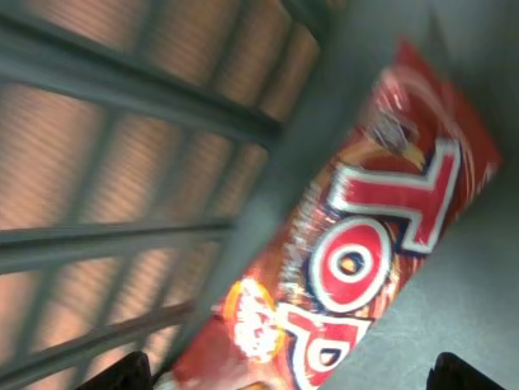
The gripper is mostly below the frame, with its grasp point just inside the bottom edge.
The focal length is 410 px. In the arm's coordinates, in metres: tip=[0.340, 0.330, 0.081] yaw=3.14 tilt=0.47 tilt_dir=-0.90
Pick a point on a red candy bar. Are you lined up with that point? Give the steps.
Red candy bar: at (414, 165)
Going straight down, the gripper lands at: (321, 324)
Error right in the image ≈ 0.027 m
Error up in the image ≈ 0.049 m
Image right, in the arm's axes = (cos(yaw), sin(yaw)) = (cos(3.14), sin(3.14)) = (-1.000, 0.002)
Image up, in the arm's axes = (-sin(yaw), cos(yaw)) = (-0.002, -1.000)
Move = error right × image right + error up × image up = 0.027 × (-1.000, 0.002) + 0.049 × (-0.002, -1.000) = (-0.027, -0.049) m
New position = tip + move = (0.340, 0.330) + (-0.027, -0.049) = (0.313, 0.281) m
Length of the move = √((-0.027)² + (-0.049)²) = 0.056 m
Lined up (within 0.02 m)? 0.056 ≥ 0.02, so no
